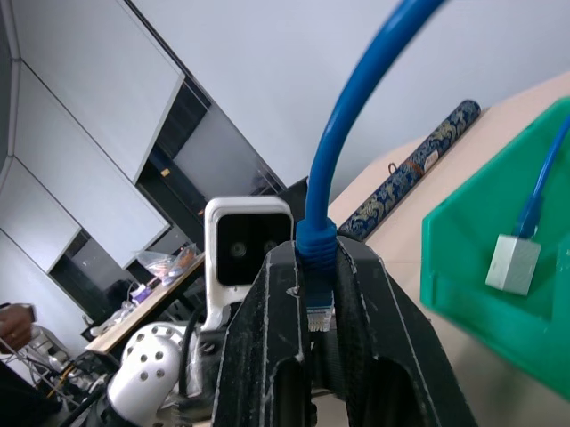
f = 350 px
Which of the tube seen at 411,167 and pixel 546,186 is at the greater distance from the camera? Answer in a sentence.

The farther one is the tube seen at 411,167.

How far away from the viewer does the green bin seen at 481,275 sit? Tell me briefly.

236 millimeters.

How far back from the lens is pixel 527,228? Tell me briefly.

About 225 millimeters.

Let me know how far beyond pixel 445,260 pixel 378,242 sits along the viewing direction. Tell me briefly.

Close to 230 millimeters.

Work out whether pixel 503,106 or pixel 257,290 is the more distant one. Answer in a sentence.

Pixel 503,106 is further.

How far is pixel 460,124 from where the picture was taken? Tell me briefly.

Roughly 555 millimeters from the viewpoint.

What is the distance between the green bin seen at 481,275 and pixel 257,290, measured point to point? Tell me briefly.

Approximately 217 millimeters.

